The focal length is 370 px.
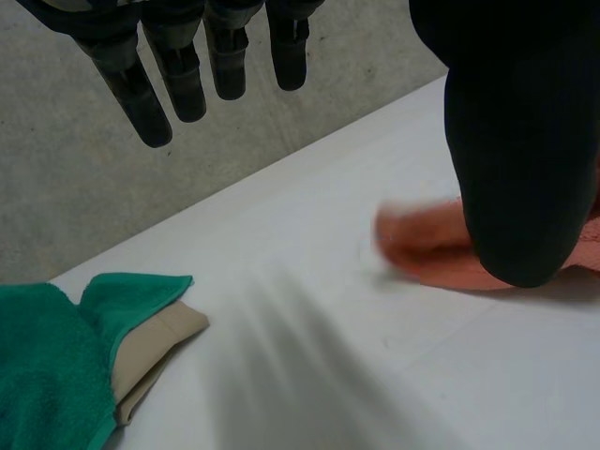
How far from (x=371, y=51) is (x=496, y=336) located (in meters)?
0.659

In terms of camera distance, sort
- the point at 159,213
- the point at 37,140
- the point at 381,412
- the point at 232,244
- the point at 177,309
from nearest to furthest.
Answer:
the point at 381,412 → the point at 177,309 → the point at 232,244 → the point at 37,140 → the point at 159,213

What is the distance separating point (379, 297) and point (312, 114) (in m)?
0.523

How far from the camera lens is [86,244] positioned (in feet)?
2.069

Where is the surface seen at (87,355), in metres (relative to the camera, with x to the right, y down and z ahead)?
(-0.167, 0.100, 0.286)

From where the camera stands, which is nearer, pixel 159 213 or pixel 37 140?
pixel 37 140

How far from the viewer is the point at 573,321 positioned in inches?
7.86

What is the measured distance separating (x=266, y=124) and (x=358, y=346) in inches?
20.98

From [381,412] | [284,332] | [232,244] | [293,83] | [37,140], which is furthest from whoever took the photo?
[37,140]

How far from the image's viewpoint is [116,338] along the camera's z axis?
0.970 ft

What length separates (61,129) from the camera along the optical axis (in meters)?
0.567

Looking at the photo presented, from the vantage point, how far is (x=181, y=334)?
11.90 inches

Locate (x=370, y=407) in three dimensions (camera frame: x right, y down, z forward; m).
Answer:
(0.038, 0.099, 0.202)

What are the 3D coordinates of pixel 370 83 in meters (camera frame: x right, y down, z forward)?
(0.142, -0.293, 0.744)

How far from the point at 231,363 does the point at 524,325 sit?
0.195 m

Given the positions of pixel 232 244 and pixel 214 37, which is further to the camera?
pixel 232 244

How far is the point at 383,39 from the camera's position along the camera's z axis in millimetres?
725

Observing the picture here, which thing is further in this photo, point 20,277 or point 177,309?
point 20,277

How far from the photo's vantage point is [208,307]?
34.8 cm

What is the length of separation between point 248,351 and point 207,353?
0.038 meters

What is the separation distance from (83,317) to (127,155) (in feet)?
1.101

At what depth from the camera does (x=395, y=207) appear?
1.232 feet

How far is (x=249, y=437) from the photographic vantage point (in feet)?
0.700
